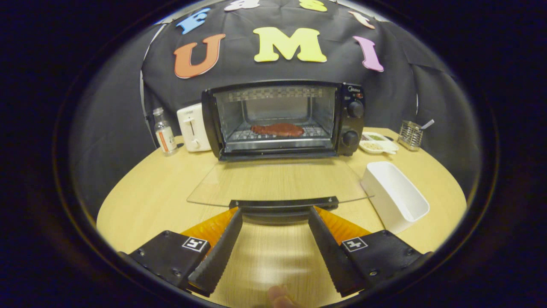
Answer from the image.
Q1. Depth-wise, the surface at (264, 225) or the surface at (174, 158): which comes first?
A1. The surface at (264, 225).

Q2. I want to know how far the surface at (381, 93) is from the surface at (372, 166).
A2. 69.1 centimetres.

Q3. which one closer to camera, the surface at (372, 166) or the surface at (218, 118)?
A3. The surface at (372, 166).

Q4. I need to know if the surface at (381, 93) is closer than 20 centimetres to the camera.
A4. Nope.

Q5. For this image, is the camera closer to the surface at (228, 175) or not, when compared with the surface at (379, 179)?
A5. Nope.

Q6. What is the true 3D distance from the surface at (218, 118) to the surface at (174, 158)?
A6. 25.7 centimetres.

